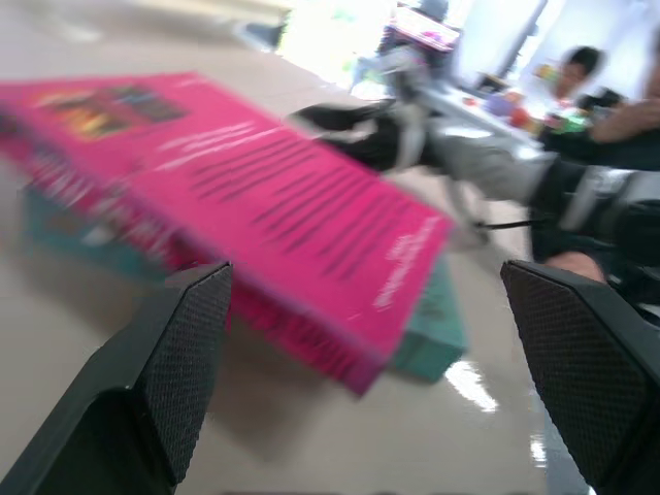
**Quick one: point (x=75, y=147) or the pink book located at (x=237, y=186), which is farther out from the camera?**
I think the pink book located at (x=237, y=186).

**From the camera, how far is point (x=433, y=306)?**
Approximately 24.2 centimetres.

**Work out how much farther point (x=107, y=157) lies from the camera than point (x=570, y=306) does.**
Close to 10.2 centimetres.

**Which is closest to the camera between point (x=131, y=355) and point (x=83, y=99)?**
That's point (x=131, y=355).

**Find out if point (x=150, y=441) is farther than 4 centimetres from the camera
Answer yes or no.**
Yes.

